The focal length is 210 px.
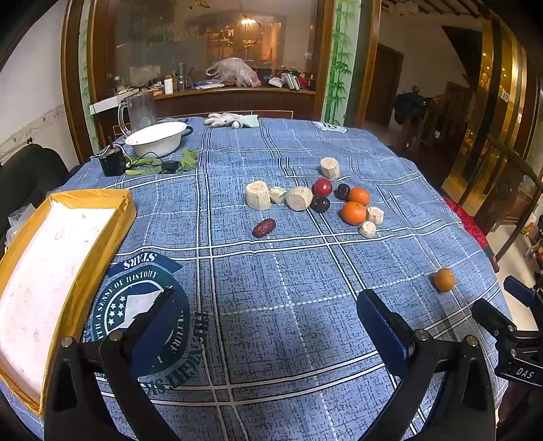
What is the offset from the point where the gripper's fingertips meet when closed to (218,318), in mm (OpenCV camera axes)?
(-46, 45, 41)

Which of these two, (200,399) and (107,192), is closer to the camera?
(200,399)

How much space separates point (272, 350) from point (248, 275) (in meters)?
0.080

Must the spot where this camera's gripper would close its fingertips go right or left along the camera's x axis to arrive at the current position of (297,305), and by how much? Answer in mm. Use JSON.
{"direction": "right", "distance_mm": 27}

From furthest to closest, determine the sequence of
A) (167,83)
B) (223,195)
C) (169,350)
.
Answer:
1. (167,83)
2. (223,195)
3. (169,350)

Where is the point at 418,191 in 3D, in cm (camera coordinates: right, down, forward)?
(31.8, -8.3, 36.0)

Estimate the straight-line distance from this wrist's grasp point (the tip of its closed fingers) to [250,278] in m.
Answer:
0.080

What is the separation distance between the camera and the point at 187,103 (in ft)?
2.508

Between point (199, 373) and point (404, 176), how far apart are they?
503 mm

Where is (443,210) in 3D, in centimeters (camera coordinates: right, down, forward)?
(35.2, -4.0, 31.5)

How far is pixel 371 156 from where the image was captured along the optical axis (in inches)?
17.15

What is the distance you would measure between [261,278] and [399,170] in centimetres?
41.5

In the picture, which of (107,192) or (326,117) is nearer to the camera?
(107,192)

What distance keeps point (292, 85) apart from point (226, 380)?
1.010 metres

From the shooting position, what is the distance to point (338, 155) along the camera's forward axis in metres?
0.440

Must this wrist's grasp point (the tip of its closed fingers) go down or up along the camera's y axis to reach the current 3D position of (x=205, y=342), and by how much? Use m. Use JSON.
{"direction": "down", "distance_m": 0.061}

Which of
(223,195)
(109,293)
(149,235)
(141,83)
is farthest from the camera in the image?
(141,83)

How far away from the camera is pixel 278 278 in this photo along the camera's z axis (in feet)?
0.688

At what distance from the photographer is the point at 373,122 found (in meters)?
3.718

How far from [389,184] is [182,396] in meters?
0.479

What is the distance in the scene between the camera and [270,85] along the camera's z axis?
0.828m

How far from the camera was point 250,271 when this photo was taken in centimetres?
21.3

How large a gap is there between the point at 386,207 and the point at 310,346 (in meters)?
0.269

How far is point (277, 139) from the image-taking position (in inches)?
19.36

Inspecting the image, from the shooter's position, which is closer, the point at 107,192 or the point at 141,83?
the point at 107,192

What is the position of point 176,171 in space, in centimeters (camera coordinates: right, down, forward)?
(-17.0, -10.8, 34.8)

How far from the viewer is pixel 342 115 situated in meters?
1.045
